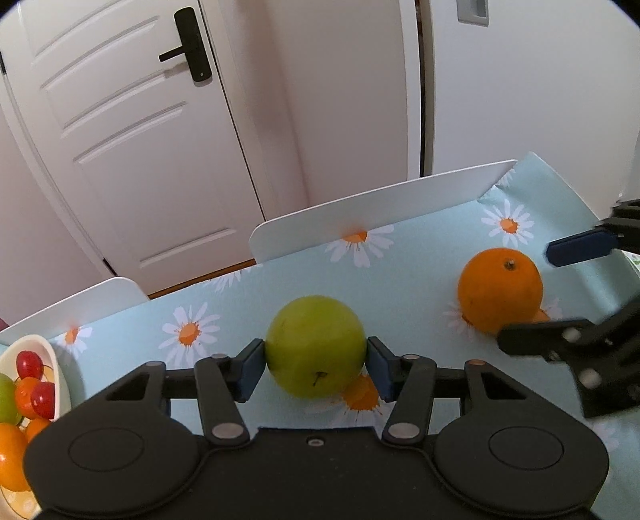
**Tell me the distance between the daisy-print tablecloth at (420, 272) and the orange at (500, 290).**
approx. 2.9 inches

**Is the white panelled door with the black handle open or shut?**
The door is shut.

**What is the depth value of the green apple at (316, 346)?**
approx. 5.1 inches

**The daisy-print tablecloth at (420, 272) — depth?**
approx. 8.4 inches

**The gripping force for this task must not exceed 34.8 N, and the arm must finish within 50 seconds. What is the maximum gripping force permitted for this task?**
34.8 N

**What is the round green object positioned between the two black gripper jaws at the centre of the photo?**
It appears to be a green apple.

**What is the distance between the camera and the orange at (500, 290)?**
approx. 5.8 inches

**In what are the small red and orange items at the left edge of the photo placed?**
They are in a pale bowl.

